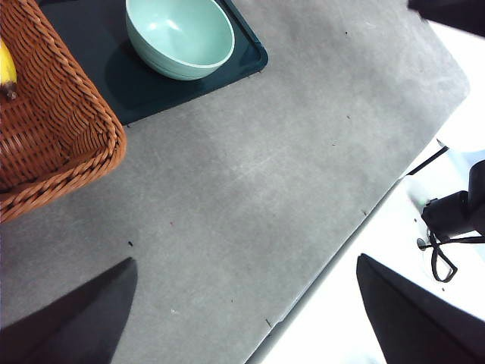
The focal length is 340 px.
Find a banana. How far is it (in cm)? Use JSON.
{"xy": [7, 66], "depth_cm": 27.2}
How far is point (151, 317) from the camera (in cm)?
30.1
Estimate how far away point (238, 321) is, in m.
0.337
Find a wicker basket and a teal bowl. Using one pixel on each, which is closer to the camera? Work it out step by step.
Wicker basket: at (63, 139), depth ≈ 30.3 cm
Teal bowl: at (183, 38), depth ≈ 43.2 cm
Depths: 30.3 < 43.2
Closer: wicker basket
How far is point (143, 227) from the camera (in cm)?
32.6
